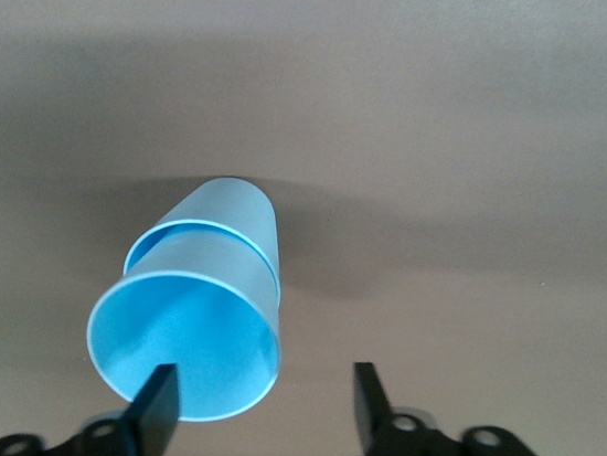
Question: Which is closer to where the photo was taken from, the spot at pixel (536, 218) or the spot at pixel (178, 218)? Tell me briefly.
Answer: It looks like the spot at pixel (178, 218) is nearer.

Question: Which is nearer in depth, the spot at pixel (518, 333) or the spot at pixel (354, 207)? Tell me briefly.
Answer: The spot at pixel (354, 207), it seems.

Question: If I drew a straight line from the spot at pixel (401, 364) to the spot at pixel (139, 377), how long would it be? Tell me briefly.
Answer: 0.207m or so.

Question: So which is further, the spot at pixel (139, 377) or the spot at pixel (401, 364)? Tell me briefly.
Answer: The spot at pixel (401, 364) is more distant.

Question: Looking at this photo, what's the depth of the spot at pixel (600, 269)? Tell me briefly.
Answer: 0.281m or so.

Question: The spot at pixel (518, 333) to the spot at pixel (178, 218), how far? Tell me briefly.
Answer: It's about 0.253m.

